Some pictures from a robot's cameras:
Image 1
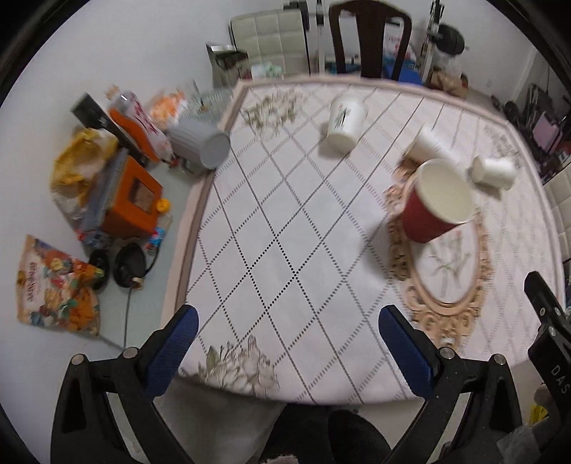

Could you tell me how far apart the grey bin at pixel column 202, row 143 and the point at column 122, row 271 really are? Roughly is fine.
Approx. 29 centimetres
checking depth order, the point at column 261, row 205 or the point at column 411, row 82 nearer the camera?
The point at column 261, row 205
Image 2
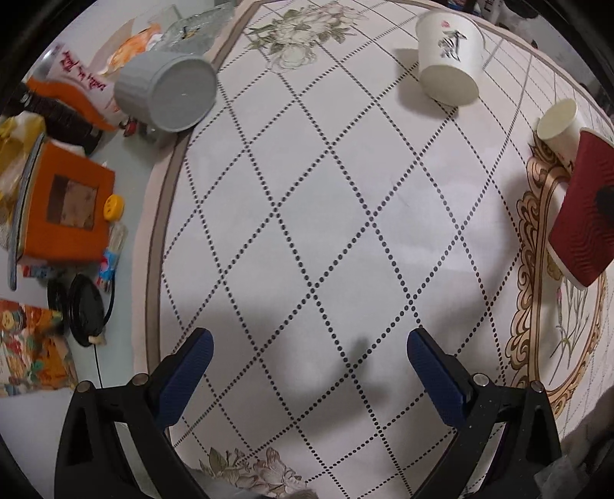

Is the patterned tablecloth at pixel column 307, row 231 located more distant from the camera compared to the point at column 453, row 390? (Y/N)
Y
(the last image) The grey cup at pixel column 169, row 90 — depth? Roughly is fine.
Approx. 13 centimetres
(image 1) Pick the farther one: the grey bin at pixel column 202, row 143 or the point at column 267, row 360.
The grey bin at pixel column 202, row 143
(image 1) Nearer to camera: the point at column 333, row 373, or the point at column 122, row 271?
The point at column 333, row 373
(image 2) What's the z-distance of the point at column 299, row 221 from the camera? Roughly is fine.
Approx. 17 centimetres
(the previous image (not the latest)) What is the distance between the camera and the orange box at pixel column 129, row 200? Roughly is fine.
Approx. 30 centimetres
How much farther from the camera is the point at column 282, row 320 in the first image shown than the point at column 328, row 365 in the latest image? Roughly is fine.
13 centimetres
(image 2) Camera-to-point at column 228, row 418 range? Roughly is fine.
Approx. 16 centimetres
